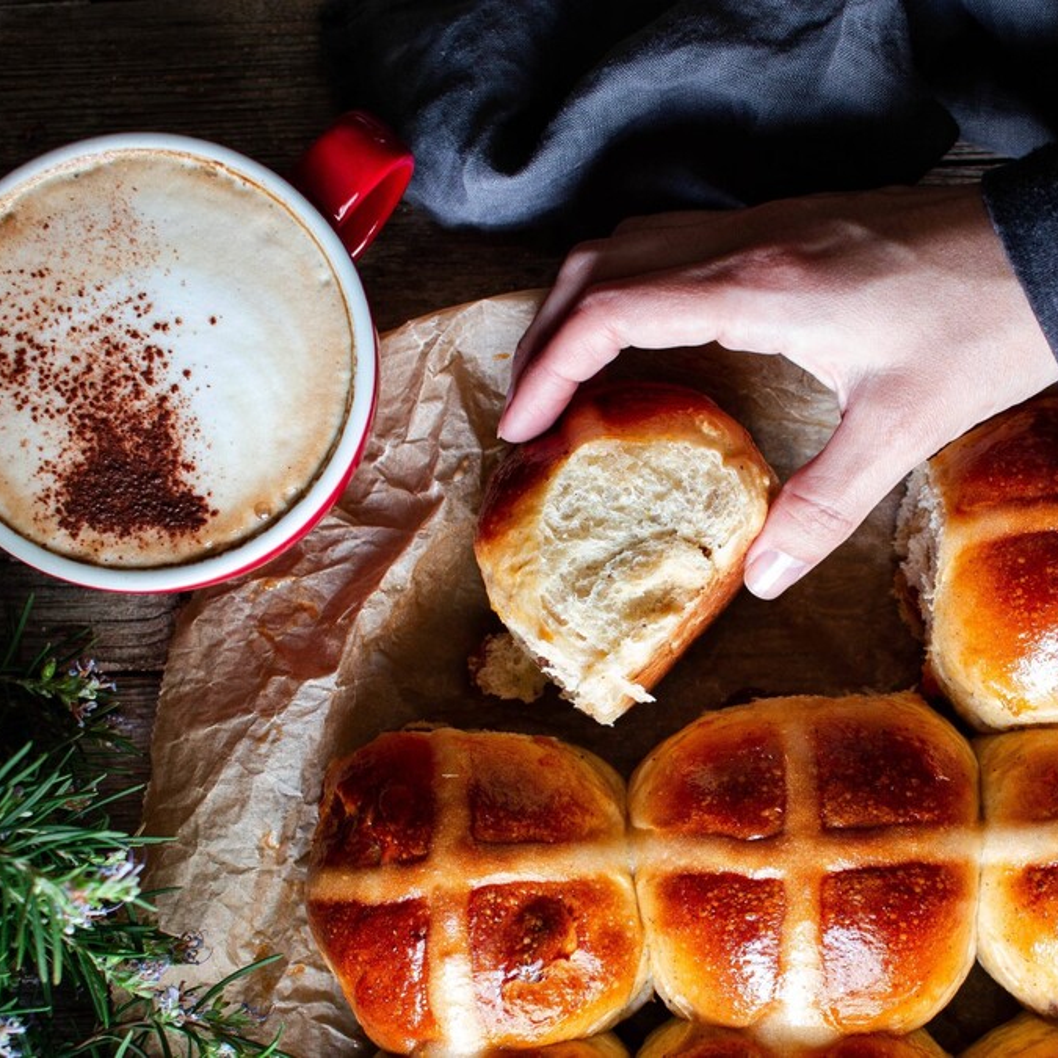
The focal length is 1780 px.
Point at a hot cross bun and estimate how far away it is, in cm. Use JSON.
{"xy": [809, 867], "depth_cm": 38.9}
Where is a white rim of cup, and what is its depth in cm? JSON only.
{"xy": [279, 524], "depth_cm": 36.4}
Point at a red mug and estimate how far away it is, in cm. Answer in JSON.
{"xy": [154, 353], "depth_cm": 36.3}
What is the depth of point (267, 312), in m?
0.365
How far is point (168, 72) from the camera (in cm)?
44.2
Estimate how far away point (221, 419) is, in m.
0.364
